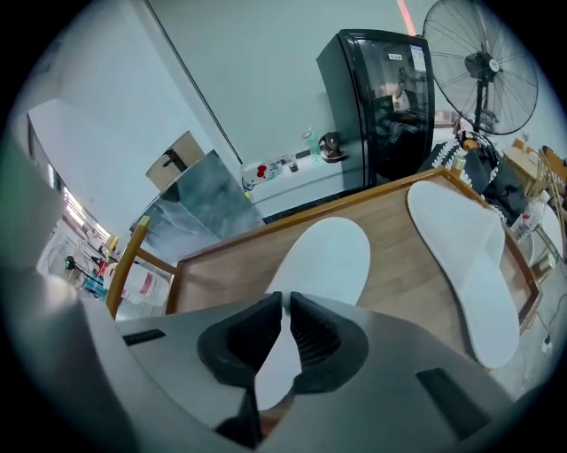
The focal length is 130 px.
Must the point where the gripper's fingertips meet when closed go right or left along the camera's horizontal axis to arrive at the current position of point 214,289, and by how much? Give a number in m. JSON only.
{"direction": "left", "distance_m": 0.121}

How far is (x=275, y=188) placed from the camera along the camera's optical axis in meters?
1.050

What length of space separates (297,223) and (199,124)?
0.948 meters

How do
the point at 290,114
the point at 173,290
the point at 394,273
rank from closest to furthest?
1. the point at 394,273
2. the point at 173,290
3. the point at 290,114

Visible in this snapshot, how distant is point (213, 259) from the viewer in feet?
0.829

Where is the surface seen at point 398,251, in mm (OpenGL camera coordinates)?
(146, -31, -143)

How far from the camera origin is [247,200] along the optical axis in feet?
3.417

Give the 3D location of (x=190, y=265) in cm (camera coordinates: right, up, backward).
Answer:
(-22.5, -8.9, -27.0)

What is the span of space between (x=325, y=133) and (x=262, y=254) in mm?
1125

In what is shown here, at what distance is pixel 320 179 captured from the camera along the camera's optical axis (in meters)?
1.006

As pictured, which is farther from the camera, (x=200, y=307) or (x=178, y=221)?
(x=178, y=221)

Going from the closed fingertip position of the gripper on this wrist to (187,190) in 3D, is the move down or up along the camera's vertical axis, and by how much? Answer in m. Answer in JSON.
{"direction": "up", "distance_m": 0.212}

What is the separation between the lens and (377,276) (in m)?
0.139

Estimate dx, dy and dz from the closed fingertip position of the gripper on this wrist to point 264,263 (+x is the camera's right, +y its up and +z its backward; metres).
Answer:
(-0.028, -0.003, -0.101)

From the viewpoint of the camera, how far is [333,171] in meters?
0.953

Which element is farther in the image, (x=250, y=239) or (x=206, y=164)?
(x=206, y=164)

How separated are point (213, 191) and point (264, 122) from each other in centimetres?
66.6

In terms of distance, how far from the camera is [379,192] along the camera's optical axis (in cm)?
18.9

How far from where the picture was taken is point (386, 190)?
18.7 cm

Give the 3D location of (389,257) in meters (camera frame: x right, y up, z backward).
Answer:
(0.132, -0.038, -0.144)

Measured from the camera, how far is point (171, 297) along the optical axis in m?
0.224

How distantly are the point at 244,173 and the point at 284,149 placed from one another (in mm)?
386

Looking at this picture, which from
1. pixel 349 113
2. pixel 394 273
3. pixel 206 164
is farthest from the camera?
pixel 206 164

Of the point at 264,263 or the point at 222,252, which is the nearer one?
the point at 264,263

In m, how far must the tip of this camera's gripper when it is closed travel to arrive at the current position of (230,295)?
0.134

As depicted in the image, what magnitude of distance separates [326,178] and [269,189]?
0.464 m

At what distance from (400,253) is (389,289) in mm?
50
